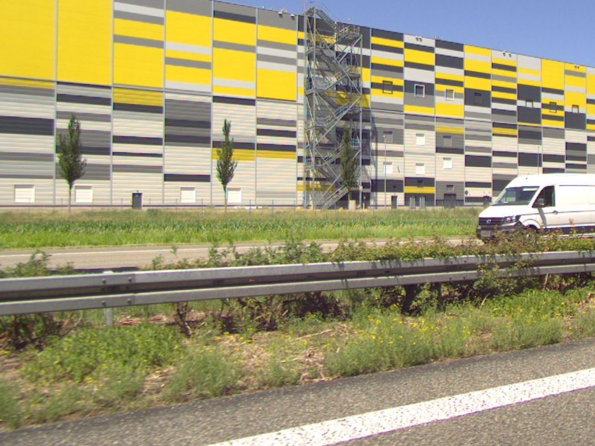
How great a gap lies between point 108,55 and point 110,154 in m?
12.2

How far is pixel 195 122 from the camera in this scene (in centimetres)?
7901

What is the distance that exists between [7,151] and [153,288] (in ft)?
239

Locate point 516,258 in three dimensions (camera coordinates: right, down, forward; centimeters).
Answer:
(291, 45, 738)

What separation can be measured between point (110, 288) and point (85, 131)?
73236 millimetres

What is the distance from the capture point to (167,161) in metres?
77.7

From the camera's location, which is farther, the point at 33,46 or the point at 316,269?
the point at 33,46

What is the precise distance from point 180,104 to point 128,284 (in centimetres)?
7552

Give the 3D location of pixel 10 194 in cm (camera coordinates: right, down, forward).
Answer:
(-3346, -335, 7076)

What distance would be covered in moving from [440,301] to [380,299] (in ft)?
2.53

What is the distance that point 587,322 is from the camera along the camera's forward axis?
5.99 meters

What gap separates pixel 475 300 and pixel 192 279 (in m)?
3.59

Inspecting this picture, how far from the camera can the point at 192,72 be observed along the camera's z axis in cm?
7870

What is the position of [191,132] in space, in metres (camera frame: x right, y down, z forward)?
(-14.18, -11.93, 78.86)

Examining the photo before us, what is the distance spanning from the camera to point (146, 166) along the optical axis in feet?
252

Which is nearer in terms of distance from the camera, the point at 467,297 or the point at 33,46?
the point at 467,297

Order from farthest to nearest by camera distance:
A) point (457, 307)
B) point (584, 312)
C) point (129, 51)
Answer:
point (129, 51), point (457, 307), point (584, 312)

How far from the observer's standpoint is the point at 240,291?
20.2 feet

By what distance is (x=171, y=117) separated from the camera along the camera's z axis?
3061 inches

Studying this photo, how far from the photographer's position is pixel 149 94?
3008 inches

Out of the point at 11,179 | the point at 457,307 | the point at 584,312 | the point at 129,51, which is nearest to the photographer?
the point at 584,312

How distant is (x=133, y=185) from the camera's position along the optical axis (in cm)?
7618

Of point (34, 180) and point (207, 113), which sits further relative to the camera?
point (207, 113)
